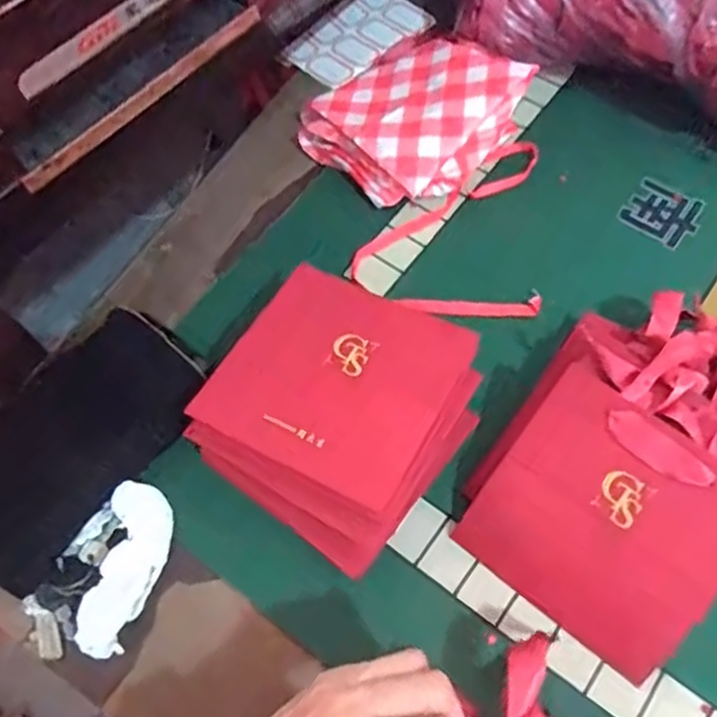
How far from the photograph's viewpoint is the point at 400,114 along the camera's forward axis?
55.9 cm

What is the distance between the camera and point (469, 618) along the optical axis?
0.428 metres

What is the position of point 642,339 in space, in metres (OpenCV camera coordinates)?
(0.189, -0.013, 0.448)

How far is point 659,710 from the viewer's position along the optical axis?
39.5cm

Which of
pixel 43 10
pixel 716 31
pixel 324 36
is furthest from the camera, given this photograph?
pixel 324 36

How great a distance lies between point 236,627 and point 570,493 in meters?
0.230

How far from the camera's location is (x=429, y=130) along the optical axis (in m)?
0.543

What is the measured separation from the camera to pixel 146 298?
1.801 feet

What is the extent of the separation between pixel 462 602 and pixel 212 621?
0.163 meters

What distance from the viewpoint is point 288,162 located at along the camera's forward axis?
0.591m

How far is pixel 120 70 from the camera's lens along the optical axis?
433mm

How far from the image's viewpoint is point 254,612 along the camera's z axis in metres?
0.442

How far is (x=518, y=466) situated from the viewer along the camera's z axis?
1.402 feet

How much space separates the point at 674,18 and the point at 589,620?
1.425 ft

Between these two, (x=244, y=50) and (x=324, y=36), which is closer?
(x=244, y=50)

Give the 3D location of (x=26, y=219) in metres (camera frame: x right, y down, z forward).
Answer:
(-0.256, -0.107, 0.519)

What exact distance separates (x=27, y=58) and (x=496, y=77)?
0.346 metres

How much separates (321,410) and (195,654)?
0.177 meters

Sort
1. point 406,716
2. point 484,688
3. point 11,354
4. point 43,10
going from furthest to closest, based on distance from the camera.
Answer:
1. point 11,354
2. point 484,688
3. point 43,10
4. point 406,716

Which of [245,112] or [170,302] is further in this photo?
[245,112]

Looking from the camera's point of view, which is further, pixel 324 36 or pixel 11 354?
pixel 324 36

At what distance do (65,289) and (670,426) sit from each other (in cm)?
48.8

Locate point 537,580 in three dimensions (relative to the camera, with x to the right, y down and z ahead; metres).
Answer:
(0.112, 0.139, 0.422)
